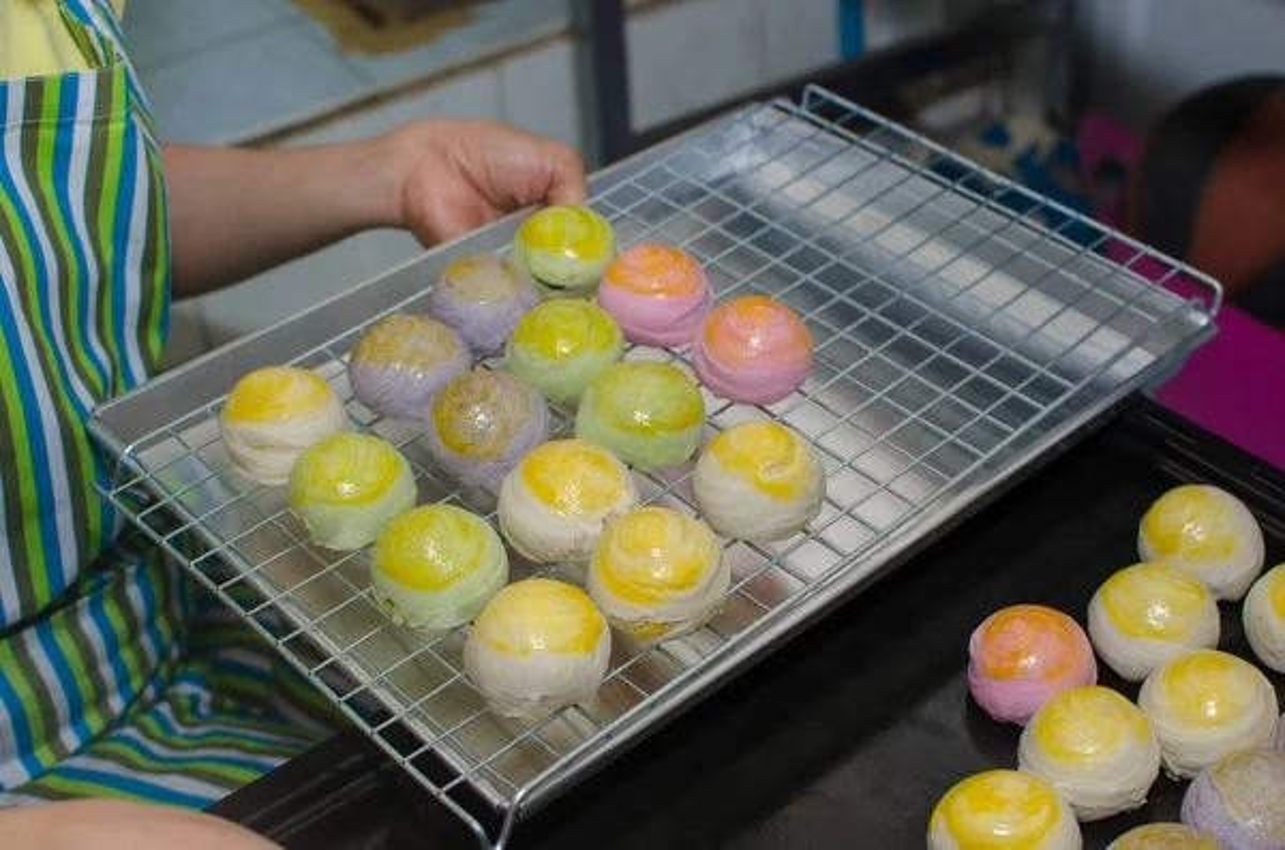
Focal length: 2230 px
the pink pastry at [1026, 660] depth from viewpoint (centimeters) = 83.8
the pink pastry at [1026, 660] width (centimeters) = 4.8
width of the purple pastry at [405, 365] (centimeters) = 5.0
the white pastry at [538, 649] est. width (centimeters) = 5.2
